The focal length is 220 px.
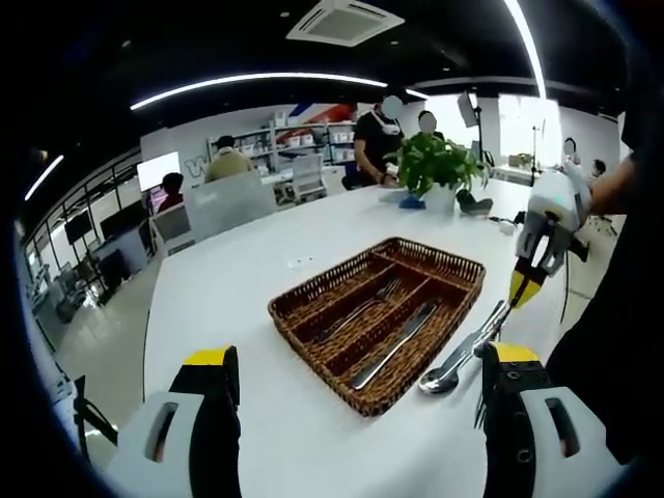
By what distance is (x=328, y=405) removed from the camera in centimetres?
23.3

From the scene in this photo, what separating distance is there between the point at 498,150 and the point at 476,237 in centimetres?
434.1

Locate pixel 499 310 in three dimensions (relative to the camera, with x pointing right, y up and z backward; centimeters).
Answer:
(27.6, -10.5, -33.4)

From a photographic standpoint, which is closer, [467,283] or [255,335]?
[255,335]

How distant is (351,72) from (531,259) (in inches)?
184.04

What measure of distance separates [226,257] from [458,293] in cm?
68.6

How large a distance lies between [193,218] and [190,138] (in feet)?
12.386

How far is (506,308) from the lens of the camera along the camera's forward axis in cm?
33.3

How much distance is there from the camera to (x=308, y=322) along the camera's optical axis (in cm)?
32.3

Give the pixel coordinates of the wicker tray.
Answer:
(311, 311)

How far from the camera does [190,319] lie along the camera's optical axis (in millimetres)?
386

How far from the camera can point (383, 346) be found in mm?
311

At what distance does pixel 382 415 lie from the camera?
213mm

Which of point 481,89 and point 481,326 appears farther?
point 481,89

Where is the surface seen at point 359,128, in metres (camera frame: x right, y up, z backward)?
(0.051, 0.892, -1.358)

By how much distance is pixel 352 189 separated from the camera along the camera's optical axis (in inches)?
68.48

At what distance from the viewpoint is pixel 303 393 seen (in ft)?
0.816
